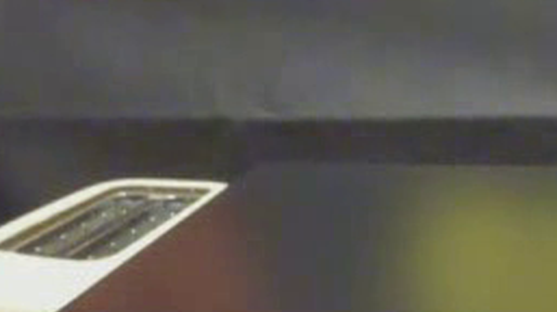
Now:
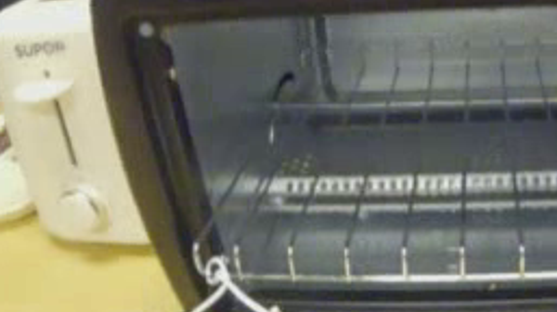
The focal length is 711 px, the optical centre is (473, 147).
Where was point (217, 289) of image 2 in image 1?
out of view
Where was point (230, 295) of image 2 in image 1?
out of view
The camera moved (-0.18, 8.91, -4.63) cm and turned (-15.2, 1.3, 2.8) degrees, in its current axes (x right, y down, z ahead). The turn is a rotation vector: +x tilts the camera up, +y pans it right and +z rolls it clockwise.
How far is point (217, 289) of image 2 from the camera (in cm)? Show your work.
In image 1: out of view, so can't triangulate
Depth ≈ 28.1 cm
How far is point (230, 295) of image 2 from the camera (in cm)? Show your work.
In image 1: out of view, so can't triangulate
Depth ≈ 28.3 cm
